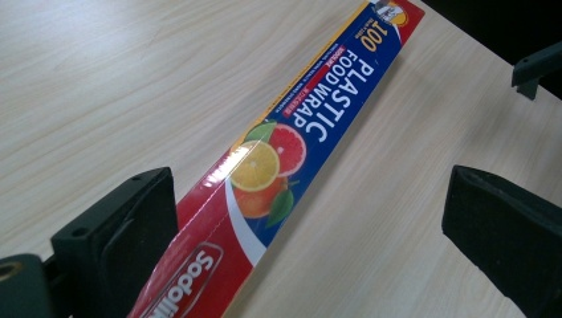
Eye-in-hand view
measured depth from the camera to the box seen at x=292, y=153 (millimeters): 169
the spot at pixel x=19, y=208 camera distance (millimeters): 176
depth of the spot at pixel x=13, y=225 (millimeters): 172
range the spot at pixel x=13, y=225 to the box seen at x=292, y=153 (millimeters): 173
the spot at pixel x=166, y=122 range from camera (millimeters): 222
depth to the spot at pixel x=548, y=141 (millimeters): 292
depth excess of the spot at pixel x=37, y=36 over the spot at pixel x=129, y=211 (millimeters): 164
